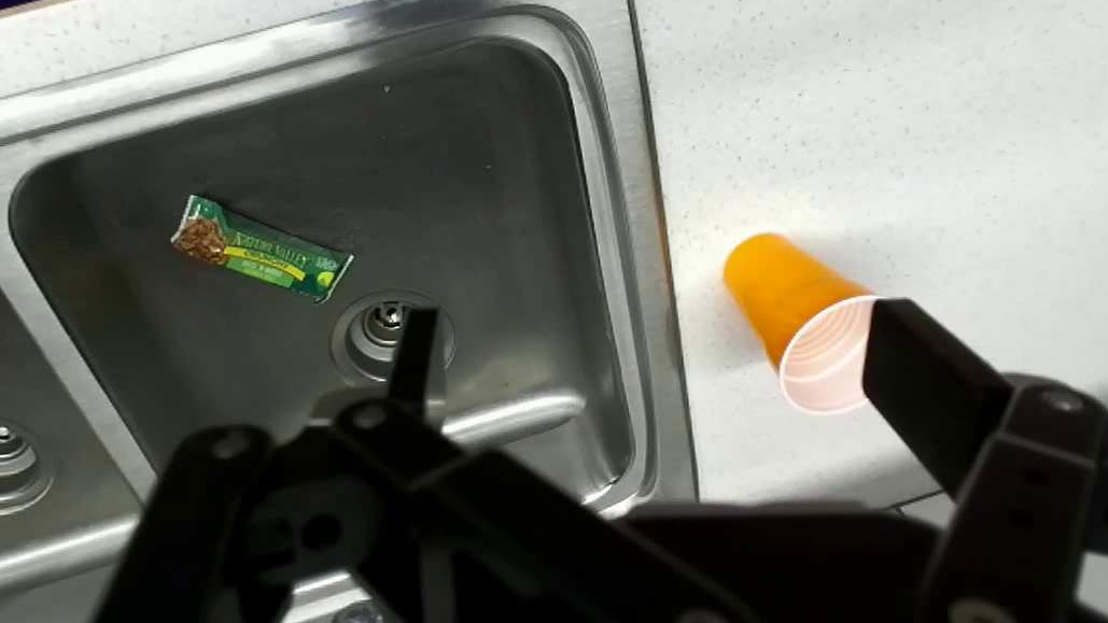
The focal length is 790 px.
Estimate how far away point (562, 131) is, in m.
0.538
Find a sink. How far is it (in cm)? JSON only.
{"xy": [633, 221], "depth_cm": 55.4}
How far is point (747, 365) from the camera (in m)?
0.642
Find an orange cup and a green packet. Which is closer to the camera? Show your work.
Orange cup: at (781, 295), depth ≈ 52.9 cm
Green packet: at (269, 251), depth ≈ 64.5 cm
Depths: 52.9 < 64.5
Closer to the camera: orange cup
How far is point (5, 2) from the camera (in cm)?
75.3
